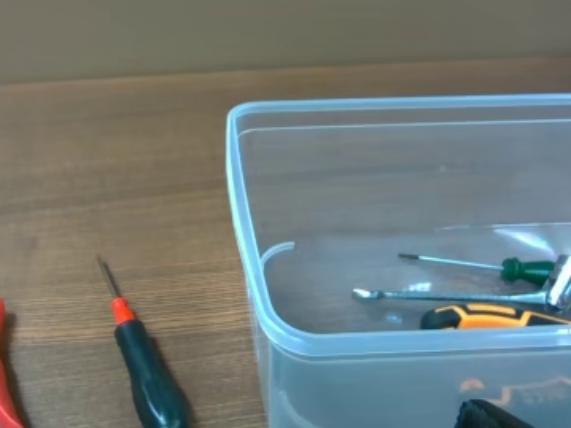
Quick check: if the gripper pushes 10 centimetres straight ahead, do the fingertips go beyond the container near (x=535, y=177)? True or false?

false

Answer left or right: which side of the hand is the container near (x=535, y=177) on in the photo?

right

